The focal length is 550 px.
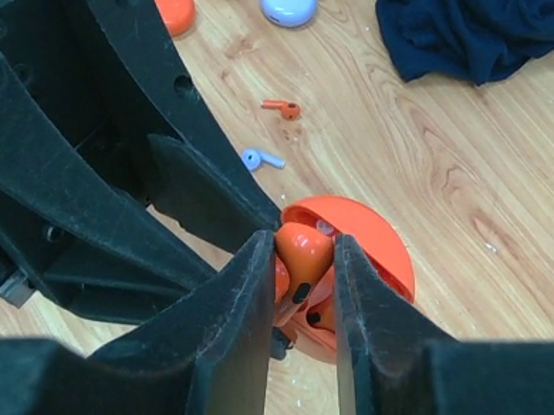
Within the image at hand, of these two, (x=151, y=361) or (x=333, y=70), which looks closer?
(x=151, y=361)

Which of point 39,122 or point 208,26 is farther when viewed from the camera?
point 208,26

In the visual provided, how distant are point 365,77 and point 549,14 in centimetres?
16.1

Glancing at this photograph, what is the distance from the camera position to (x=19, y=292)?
19.5 cm

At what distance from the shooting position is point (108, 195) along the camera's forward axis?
6.05 inches

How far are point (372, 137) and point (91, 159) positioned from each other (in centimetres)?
30.4

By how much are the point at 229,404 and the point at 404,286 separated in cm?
8.3

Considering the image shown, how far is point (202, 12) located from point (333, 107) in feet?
0.465

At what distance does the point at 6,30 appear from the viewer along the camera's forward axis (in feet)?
0.466

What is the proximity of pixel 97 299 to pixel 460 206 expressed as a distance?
324mm

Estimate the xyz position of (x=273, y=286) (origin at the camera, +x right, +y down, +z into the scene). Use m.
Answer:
(-0.001, 0.020, 0.145)

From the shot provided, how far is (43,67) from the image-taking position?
15.7cm

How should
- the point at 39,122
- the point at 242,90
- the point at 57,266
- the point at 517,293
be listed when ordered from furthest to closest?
1. the point at 242,90
2. the point at 517,293
3. the point at 57,266
4. the point at 39,122

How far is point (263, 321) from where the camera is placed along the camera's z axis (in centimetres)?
12.7

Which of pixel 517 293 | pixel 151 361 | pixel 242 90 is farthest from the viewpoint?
pixel 242 90

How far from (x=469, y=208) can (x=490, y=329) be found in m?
0.096

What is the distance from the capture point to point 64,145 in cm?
14.6

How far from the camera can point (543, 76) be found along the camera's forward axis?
0.495 m

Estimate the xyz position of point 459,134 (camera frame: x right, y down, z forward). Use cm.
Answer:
(15.8, -6.3, 46.2)

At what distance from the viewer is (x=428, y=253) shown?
1.386 feet

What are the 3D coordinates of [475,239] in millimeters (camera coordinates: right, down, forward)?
(158, 26, 430)

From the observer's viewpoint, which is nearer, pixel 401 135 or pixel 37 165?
pixel 37 165

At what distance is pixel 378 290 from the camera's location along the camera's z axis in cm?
10.2
